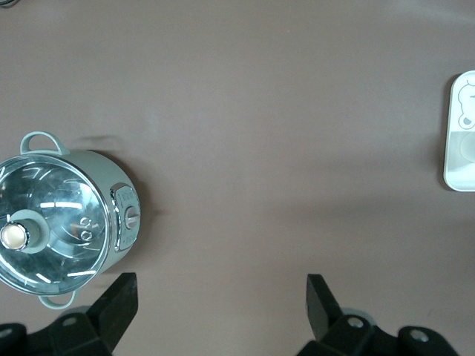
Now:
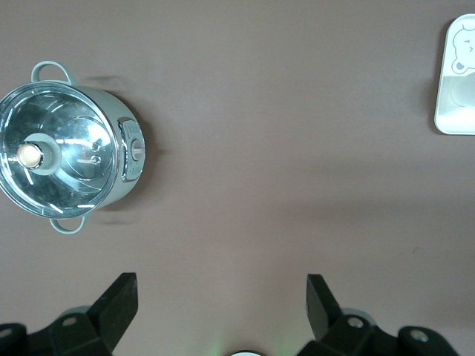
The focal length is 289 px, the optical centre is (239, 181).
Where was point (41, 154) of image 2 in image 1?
[27, 234]
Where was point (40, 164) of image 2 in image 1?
[26, 244]
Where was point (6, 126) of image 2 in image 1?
out of view
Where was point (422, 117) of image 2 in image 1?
[430, 173]
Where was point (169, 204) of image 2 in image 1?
[166, 266]
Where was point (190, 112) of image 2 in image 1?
[187, 171]
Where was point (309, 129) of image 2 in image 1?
[312, 187]
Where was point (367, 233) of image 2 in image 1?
[378, 295]
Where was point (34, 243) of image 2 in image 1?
[23, 308]
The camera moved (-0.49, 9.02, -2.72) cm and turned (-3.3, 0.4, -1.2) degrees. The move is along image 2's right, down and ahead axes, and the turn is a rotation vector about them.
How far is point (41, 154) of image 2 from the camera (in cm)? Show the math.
In image 1: (27, 234)
Lens distortion: small
Corrected for the turn = (27, 234) rotated by (3.3, -0.4, 1.2) degrees = (25, 213)
Shift in y = 213 - 154 = 59 px
Pixels from centre = 213 - 181 = 32 px
Depth = (focal length * move down - pixels from centre * move ahead) / shift = (289 * 9.02 - 32 * (-2.72)) / 59 = (2606.78 - (-87.04)) / 59 = 2693.82 / 59 = 45.7 cm
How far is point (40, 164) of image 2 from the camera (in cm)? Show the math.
In image 1: (26, 244)
Lens distortion: small
Corrected for the turn = (26, 244) rotated by (3.3, -0.4, 1.2) degrees = (24, 223)
Shift in y = 223 - 164 = 59 px
Pixels from centre = 223 - 181 = 42 px
Depth = (focal length * move down - pixels from centre * move ahead) / shift = (289 * 9.02 - 42 * (-2.72)) / 59 = (2606.78 - (-114.24)) / 59 = 2721.02 / 59 = 46.1 cm
